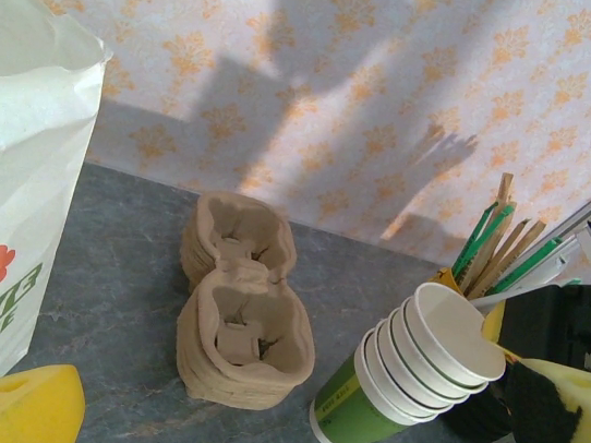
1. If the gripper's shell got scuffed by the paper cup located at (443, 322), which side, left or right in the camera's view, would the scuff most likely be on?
right
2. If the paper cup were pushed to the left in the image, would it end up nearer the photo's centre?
yes
